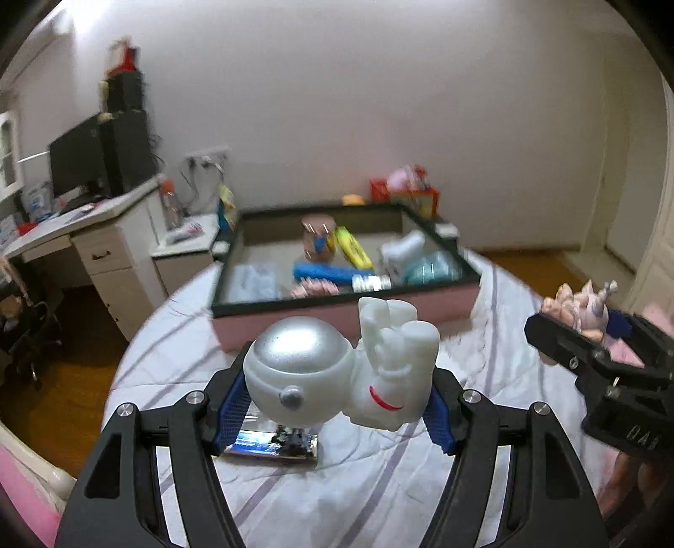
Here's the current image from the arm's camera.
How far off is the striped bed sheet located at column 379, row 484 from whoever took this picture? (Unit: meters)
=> approximately 0.135 m
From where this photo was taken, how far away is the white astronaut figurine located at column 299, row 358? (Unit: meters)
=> approximately 0.076 m
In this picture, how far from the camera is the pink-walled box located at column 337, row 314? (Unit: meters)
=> approximately 0.231 m
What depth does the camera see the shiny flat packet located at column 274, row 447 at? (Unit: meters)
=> approximately 0.149 m
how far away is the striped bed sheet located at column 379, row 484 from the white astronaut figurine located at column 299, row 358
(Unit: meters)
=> approximately 0.140 m
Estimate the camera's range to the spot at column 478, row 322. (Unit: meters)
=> approximately 0.261 m
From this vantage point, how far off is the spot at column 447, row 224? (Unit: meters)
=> approximately 1.222 m
